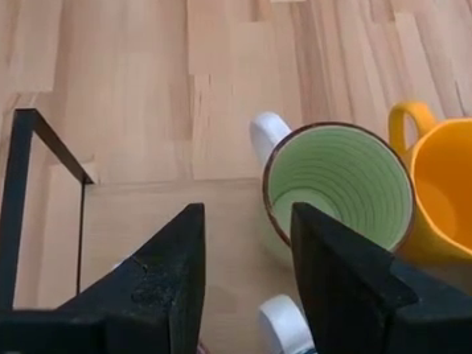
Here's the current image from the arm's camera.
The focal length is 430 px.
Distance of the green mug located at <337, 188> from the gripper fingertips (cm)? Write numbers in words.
Twenty-two centimetres.
